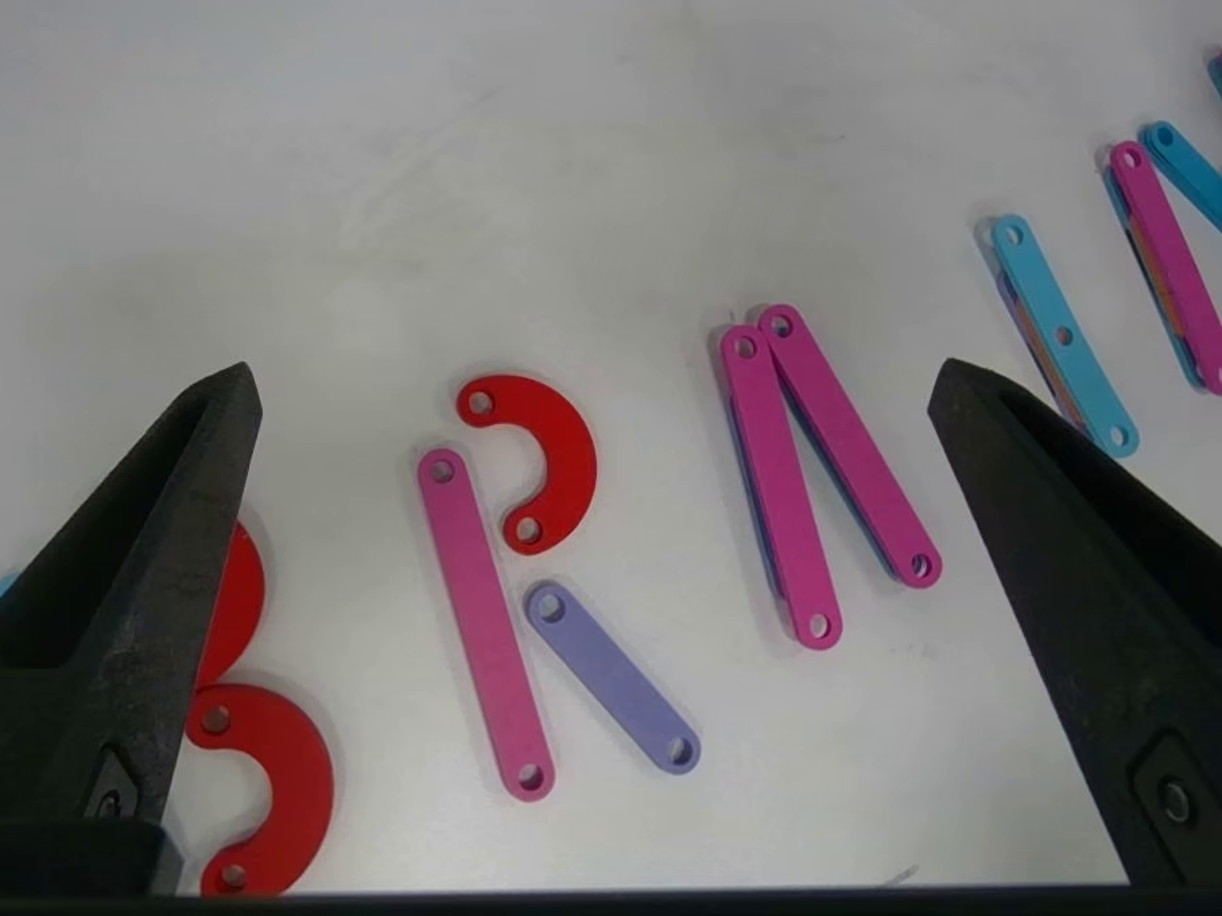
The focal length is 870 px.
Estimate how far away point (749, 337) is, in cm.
34.8
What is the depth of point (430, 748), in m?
0.304
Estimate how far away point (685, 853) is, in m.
0.318
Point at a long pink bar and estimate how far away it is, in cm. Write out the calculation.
Pixel: (755, 392)
Opposite edges: (735, 326), (820, 648)
Size in the image = √((820 − 735)² + (648 − 326)²) = 333 px
Physical size ≈ 13.0 cm
Depth = focal length × physical size ÷ size in the image = 870 × 13.0 ÷ 333 = 34.0 cm
